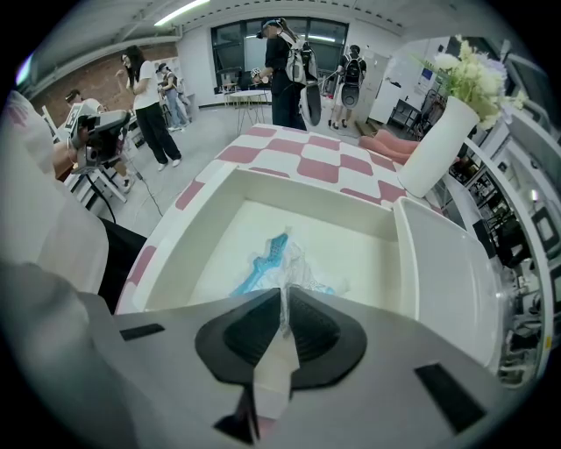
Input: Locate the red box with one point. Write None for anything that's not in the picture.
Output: None
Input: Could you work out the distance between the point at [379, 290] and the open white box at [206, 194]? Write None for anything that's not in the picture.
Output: 222 mm
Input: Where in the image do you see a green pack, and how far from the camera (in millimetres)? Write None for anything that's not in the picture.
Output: None
